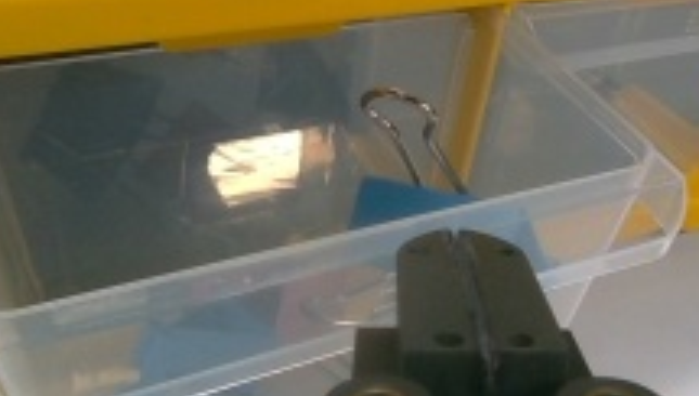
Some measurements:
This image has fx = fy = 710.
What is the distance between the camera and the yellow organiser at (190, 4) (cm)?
13.5
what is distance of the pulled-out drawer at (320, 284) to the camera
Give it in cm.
9.7
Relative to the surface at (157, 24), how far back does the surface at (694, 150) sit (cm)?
12.3
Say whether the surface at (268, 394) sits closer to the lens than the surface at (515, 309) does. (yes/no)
No.
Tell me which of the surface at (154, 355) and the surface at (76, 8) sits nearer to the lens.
surface at (154, 355)
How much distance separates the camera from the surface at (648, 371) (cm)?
22.2
